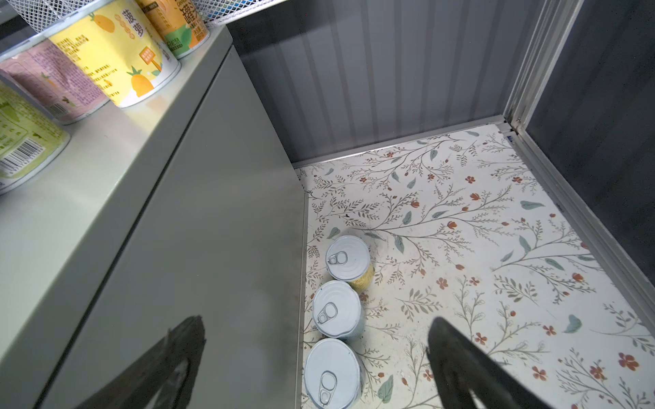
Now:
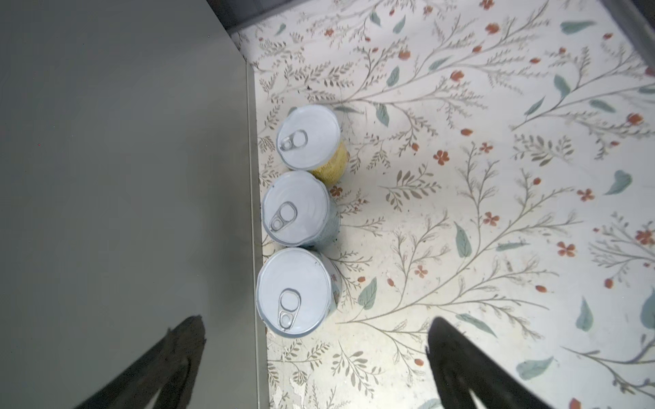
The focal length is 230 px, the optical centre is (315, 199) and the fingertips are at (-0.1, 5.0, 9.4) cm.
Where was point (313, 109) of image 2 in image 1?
[352, 237]
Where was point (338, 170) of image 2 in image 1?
[366, 282]
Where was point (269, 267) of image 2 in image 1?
[315, 351]
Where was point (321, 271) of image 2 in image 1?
[352, 361]
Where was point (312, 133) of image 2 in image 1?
[351, 255]
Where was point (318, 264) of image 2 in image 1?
[350, 354]
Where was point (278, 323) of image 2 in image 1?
[319, 399]
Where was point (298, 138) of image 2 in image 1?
[341, 257]
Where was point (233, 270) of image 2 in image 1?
[280, 350]
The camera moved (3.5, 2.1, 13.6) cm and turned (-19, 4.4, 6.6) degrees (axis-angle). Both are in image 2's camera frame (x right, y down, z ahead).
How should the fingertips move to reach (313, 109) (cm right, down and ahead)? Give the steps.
Same point in image 1: (352, 237)
Lens distortion: small, but non-square pixels can throw off triangulation
Depth ≈ 26.1 cm
Right of the camera ≈ -0.3 cm
Down from the camera ≈ -9.6 cm
From the fingertips = (right, down, depth) - fingertips = (-0.3, -9.6, 26.1) - (-0.1, 5.0, 9.4) = (-0.2, -14.6, 16.7) cm
Would the fingertips close on that exact spot? no
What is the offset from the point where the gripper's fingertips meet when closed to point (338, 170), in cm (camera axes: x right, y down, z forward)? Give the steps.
Same point in image 1: (366, 282)
Lens distortion: small, but non-square pixels can throw off triangulation
Depth ≈ 27.7 cm
Right of the camera ≈ 2.7 cm
Down from the camera ≈ -3.2 cm
From the fingertips = (right, down, depth) - fingertips = (2.7, -3.2, 27.7) - (-0.1, 5.0, 9.4) = (2.8, -8.2, 18.3) cm
Would the fingertips close on that exact spot? no
